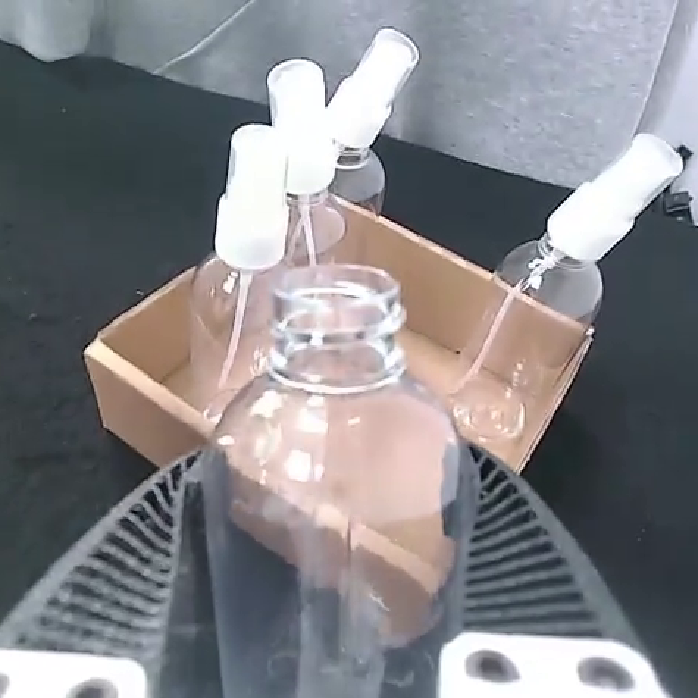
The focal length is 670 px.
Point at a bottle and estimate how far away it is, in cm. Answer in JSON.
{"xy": [340, 525], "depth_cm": 9.6}
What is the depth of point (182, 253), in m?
0.356
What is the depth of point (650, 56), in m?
0.435
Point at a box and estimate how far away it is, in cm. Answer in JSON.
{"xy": [146, 382], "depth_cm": 23.9}
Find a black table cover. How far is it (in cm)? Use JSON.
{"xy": [33, 194], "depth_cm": 37.7}
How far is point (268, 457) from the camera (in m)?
0.099
